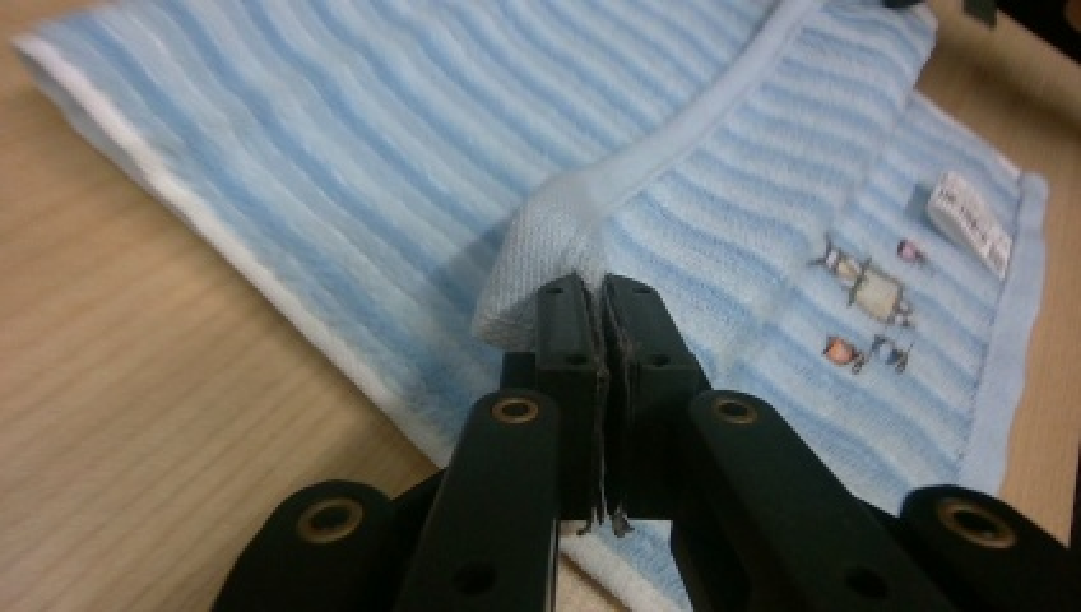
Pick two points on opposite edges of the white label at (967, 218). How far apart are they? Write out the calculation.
Real span ≈ 4.0 cm
Edge pixels: (936, 187), (1008, 259)
Apparent span = √((1008 − 936)² + (259 − 187)²) = 102 px
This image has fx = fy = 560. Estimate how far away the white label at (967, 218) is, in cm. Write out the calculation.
Distance from the camera = focal length × real span ÷ apparent span = 560 × 4.0 ÷ 102 = 22.0 cm
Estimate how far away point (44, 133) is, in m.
0.135
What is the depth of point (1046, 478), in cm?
16.6
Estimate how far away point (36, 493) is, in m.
0.101
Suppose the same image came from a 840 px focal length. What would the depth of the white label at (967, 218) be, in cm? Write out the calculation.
Distance from the camera = focal length × real span ÷ apparent span = 840 × 4.0 ÷ 102 = 32.9 cm
